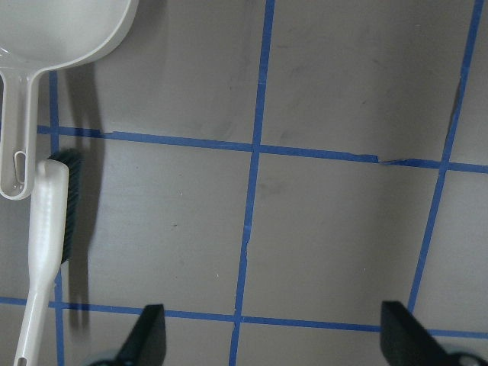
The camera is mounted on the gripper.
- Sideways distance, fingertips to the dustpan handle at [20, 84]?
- Left by 23.5 centimeters.
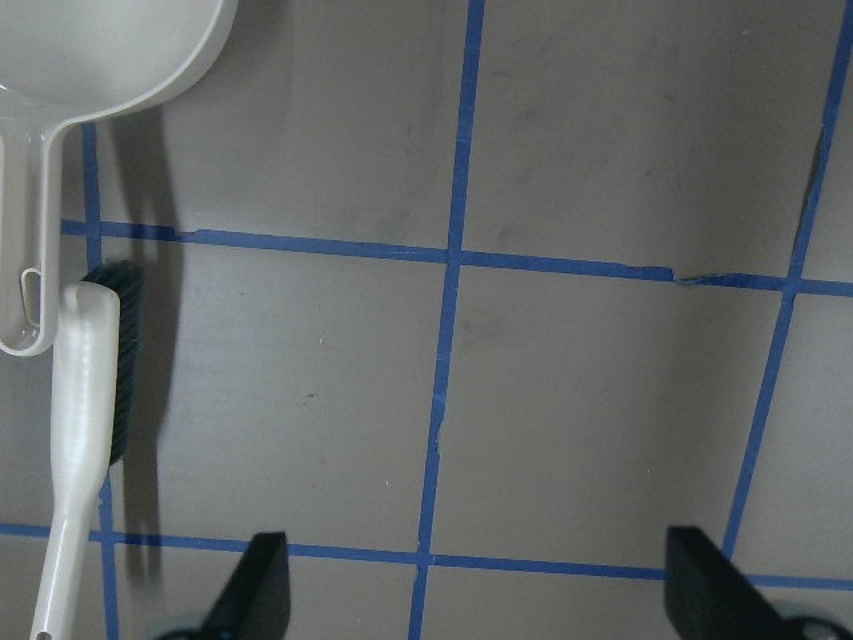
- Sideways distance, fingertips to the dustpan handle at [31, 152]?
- Left by 23.1 centimeters.
